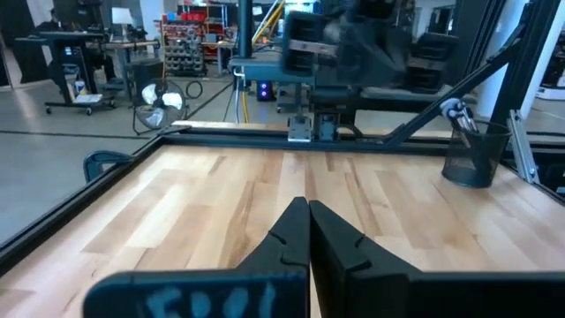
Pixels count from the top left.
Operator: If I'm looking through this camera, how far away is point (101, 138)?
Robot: 285.8 cm.
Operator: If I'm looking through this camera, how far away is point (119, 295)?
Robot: 3.6 cm.
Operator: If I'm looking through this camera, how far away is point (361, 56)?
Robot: 27.4 cm.
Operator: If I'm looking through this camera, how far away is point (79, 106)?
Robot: 353.8 cm.
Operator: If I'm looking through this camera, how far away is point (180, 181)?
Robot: 49.1 cm.
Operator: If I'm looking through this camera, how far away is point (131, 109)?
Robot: 377.3 cm.
